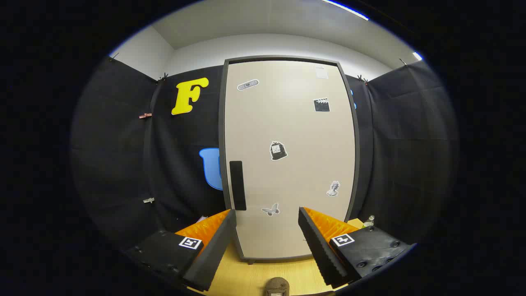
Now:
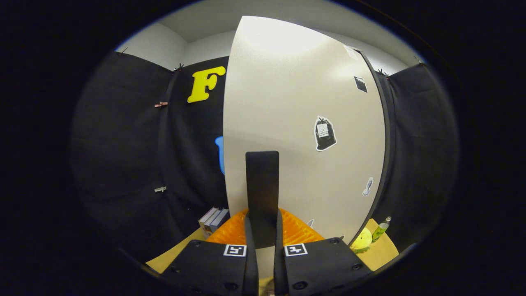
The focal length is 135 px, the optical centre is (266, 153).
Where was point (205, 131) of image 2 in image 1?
[190, 143]
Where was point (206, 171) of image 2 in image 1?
[192, 181]
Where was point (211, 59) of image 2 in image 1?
[195, 70]
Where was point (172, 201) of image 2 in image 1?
[162, 211]
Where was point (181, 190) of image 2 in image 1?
[169, 200]
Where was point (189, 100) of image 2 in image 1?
[173, 112]
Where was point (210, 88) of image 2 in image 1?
[193, 100]
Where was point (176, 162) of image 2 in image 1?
[163, 173]
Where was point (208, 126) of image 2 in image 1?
[192, 138]
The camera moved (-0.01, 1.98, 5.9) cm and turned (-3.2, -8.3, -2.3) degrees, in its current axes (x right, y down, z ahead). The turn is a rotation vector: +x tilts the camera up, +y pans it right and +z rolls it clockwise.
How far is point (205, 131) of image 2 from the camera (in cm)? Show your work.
In image 1: (190, 143)
Lens distortion: too large to triangulate
Depth ~ 72.9 cm
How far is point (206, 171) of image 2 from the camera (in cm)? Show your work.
In image 1: (192, 181)
Lens distortion: too large to triangulate
Depth ~ 73.8 cm
